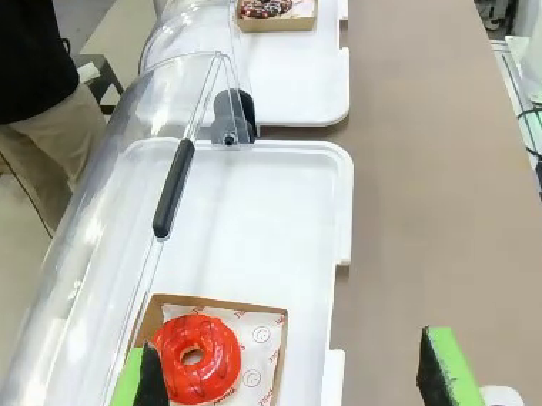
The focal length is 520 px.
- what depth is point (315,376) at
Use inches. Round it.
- It's 19 in away.
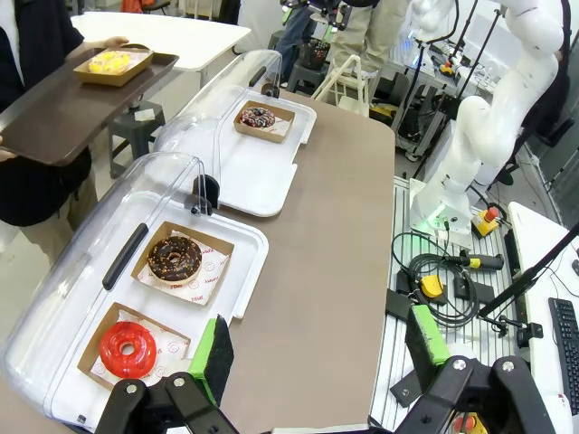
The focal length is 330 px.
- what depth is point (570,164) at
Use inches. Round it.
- It's 90 in away.
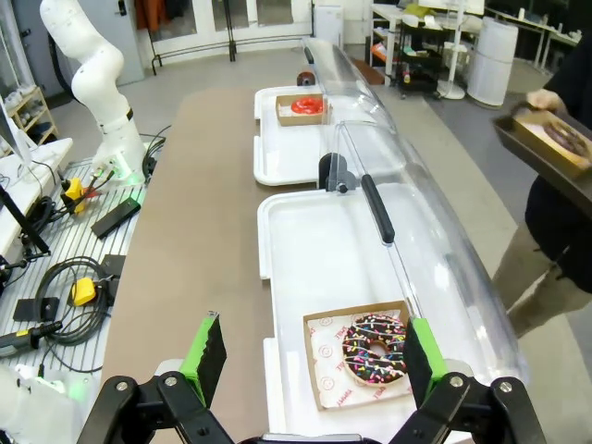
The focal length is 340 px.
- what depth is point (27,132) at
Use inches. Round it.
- It's 102 in away.
